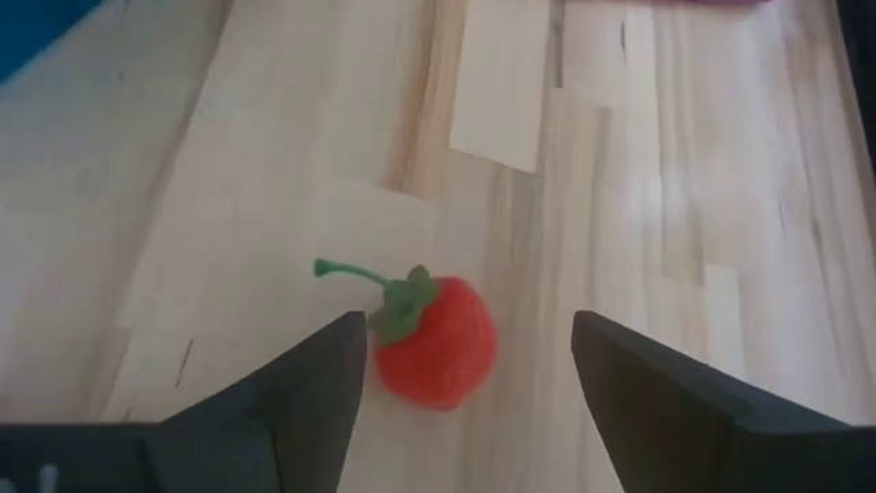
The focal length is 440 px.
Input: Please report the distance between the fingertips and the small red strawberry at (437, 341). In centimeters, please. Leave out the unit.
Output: 2.5
